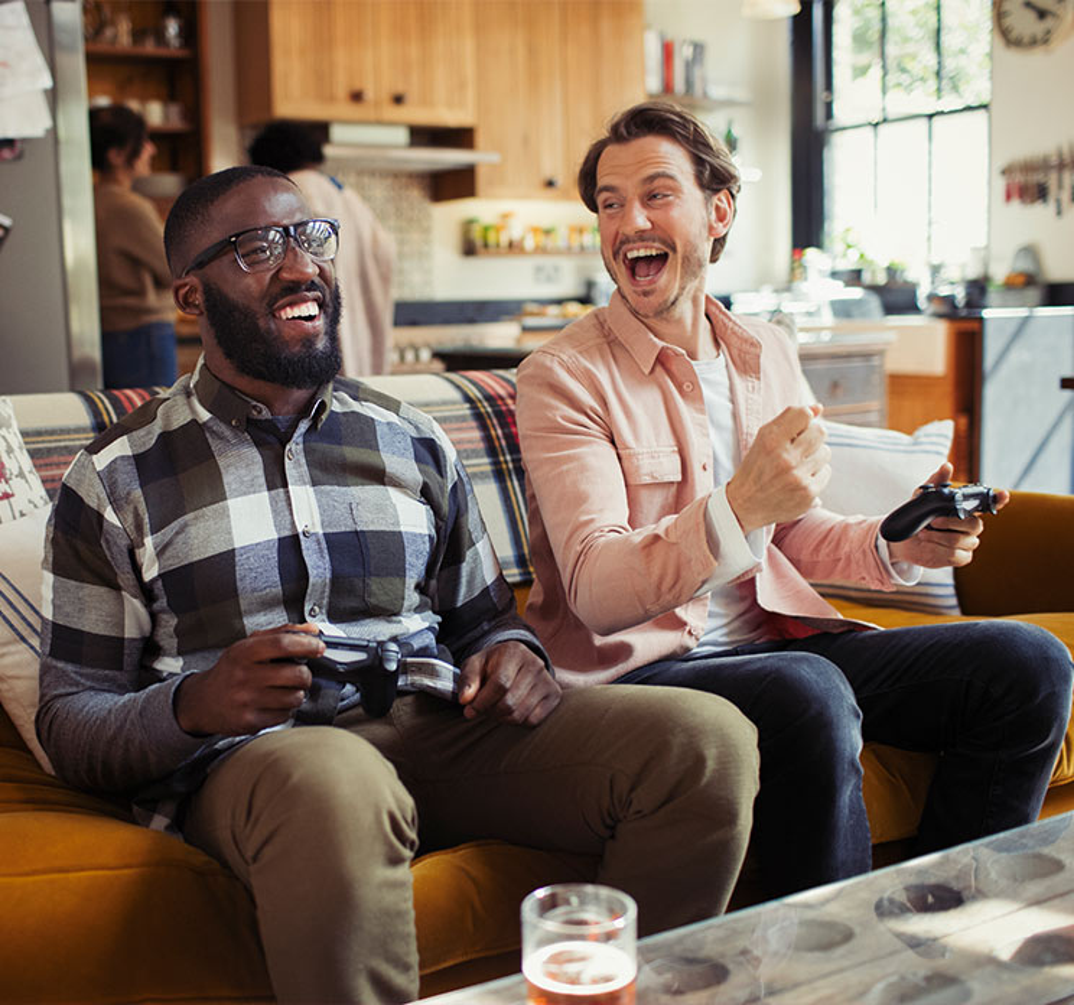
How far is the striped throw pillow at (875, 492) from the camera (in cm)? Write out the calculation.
Opposite edges: (887, 429), (887, 607)
Physical size: about 30.7 cm
Size in pixels = 607 - 429 = 178 px
Focal length: about 1300 px
Depth = focal length * physical size / size in pixels = 1300 * 30.7 / 178 = 224.2 cm
